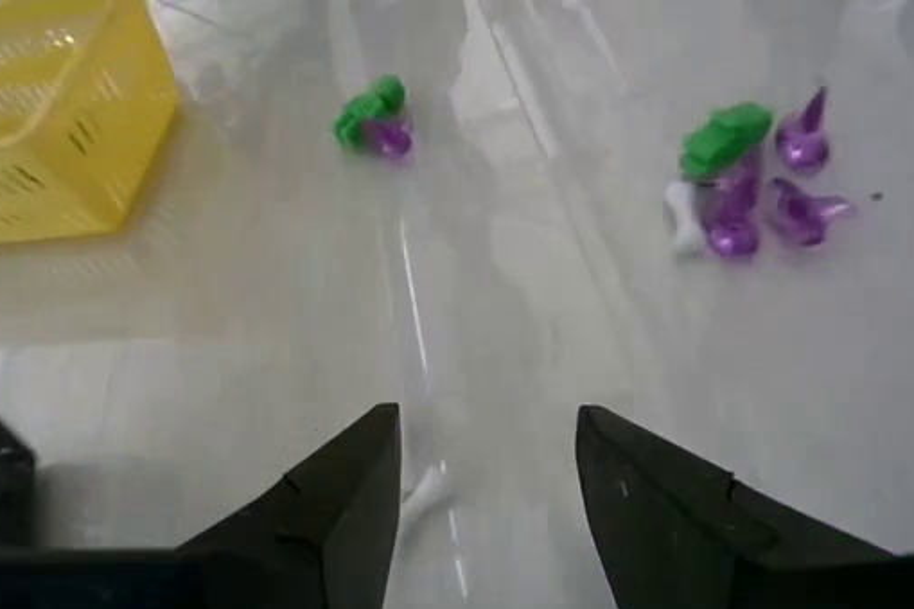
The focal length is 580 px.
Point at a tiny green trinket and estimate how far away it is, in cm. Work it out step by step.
Position in the image: (738, 126)
Endpoints: (680, 172), (762, 106)
Size in the image = √((762 - 680)² + (172 - 106)²) = 105 px
Actual size ≈ 3.3 cm
Distance = focal length × actual size / size in the image = 580 × 3.3 / 105 = 18.2 cm
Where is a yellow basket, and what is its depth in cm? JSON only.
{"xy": [20, 90], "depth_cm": 29.0}
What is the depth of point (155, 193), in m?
0.25
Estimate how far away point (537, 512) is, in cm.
14.2
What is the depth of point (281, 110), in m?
0.26
